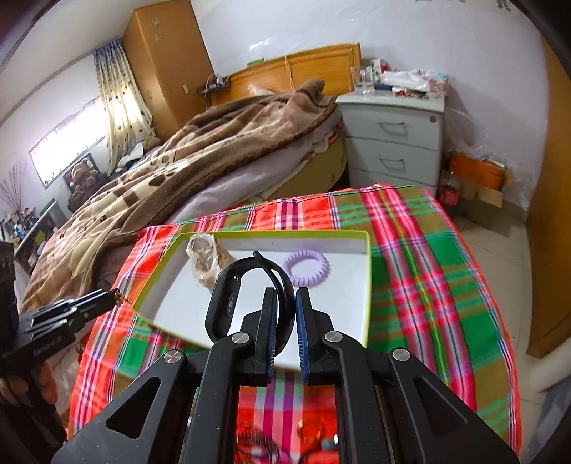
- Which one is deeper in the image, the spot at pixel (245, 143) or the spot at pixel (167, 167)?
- The spot at pixel (167, 167)
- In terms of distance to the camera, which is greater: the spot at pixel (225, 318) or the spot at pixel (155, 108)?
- The spot at pixel (155, 108)
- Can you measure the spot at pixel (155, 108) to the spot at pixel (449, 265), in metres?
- About 2.486 metres
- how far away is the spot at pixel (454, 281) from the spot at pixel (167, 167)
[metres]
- About 1.073 metres
